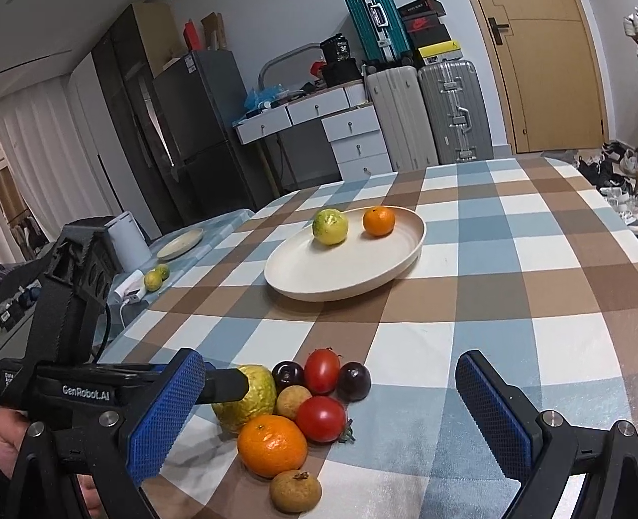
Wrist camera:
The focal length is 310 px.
Estimate, in the real 3D scene, the distance from the point at (369, 238) to the point at (168, 109). (Unit: feet)
Roughly 10.3 feet.
Say the depth of the point at (583, 160). (Unit: feet)
4.7 feet, roughly.
How far away does the point at (318, 179) sit from the point where this was shot (feet)?
It's roughly 10.5 feet from the lens.
How much deeper does the point at (405, 67) sit in the image than the point at (414, 341) (feet)?
4.8 feet more distance.
I'm trying to figure out if the point at (472, 496) or the point at (168, 109) is closer to the camera. Which?
The point at (472, 496).
For this image, determine the depth of the point at (369, 238). (Unit: feet)
Estimated at 1.6 feet.
What is the distance between the point at (472, 496) and the point at (318, 179), measured point to point (feet)?
Around 10.6 feet.
what is distance between the point at (414, 341) and the point at (583, 160)
(Unit: feet)
roughly 7.3 feet
